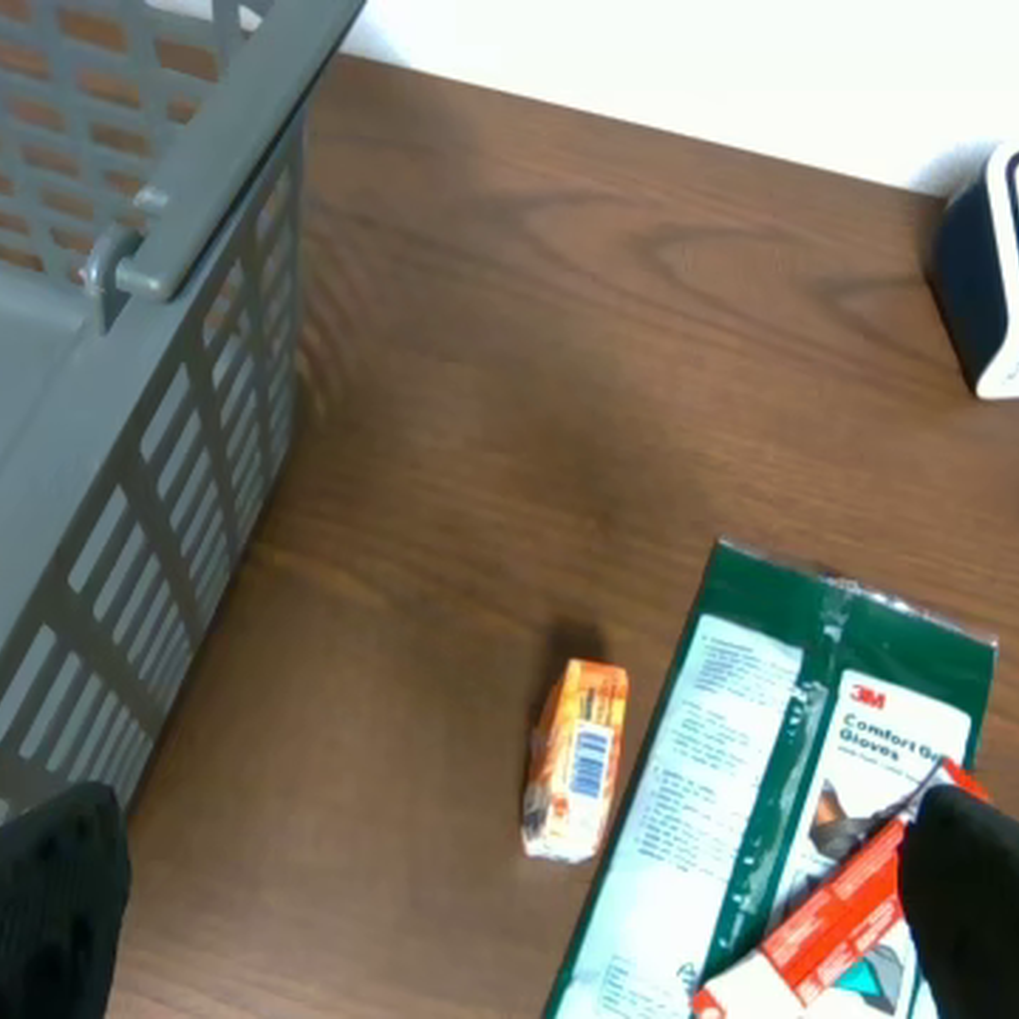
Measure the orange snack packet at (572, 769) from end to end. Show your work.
True span ≈ 7.6 cm
Edges: (561, 858), (587, 664)
Span in pixels = √((587 − 561)² + (858 − 664)²) = 196 px
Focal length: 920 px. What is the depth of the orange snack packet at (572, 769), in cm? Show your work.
Depth = focal length × true span / span in pixels = 920 × 7.6 / 196 = 35.7 cm
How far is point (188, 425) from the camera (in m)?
0.250
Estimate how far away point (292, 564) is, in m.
0.439
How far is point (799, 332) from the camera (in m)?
0.534
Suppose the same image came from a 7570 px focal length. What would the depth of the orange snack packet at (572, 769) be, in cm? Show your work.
Depth = focal length × true span / span in pixels = 7570 × 7.6 / 196 = 293.5 cm
